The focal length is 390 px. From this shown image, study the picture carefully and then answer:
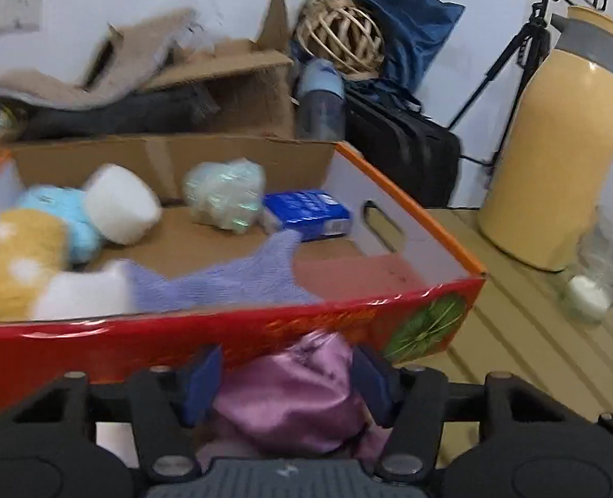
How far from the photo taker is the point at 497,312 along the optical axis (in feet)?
1.04

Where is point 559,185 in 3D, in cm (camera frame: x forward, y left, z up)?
(35.3, -27.2, 6.9)

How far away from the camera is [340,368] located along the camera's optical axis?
0.16 meters

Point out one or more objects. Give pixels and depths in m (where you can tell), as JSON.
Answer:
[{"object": "red cardboard box", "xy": [165, 340], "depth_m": 0.152}, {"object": "yellow thermos jug", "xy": [558, 151], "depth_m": 0.342}, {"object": "glass", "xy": [606, 267]}, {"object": "pink satin pouch", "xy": [291, 399], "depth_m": 0.145}]

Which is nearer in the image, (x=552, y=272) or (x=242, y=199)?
(x=242, y=199)

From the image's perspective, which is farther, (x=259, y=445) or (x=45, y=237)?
(x=45, y=237)

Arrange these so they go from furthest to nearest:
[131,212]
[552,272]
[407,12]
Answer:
1. [407,12]
2. [552,272]
3. [131,212]

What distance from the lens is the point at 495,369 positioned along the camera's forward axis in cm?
25.6

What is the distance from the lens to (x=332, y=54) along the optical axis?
2.385 feet

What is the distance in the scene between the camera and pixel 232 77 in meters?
0.48

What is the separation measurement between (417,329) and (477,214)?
0.30 m

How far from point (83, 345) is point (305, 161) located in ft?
0.95

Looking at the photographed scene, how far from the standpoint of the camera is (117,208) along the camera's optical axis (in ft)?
0.87

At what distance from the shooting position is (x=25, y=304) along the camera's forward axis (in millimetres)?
159

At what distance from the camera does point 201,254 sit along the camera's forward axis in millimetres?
299

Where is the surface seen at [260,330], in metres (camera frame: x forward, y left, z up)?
(0.168, 0.020, -0.036)

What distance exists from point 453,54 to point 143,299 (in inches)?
44.50

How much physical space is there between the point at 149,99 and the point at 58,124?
10.0 cm
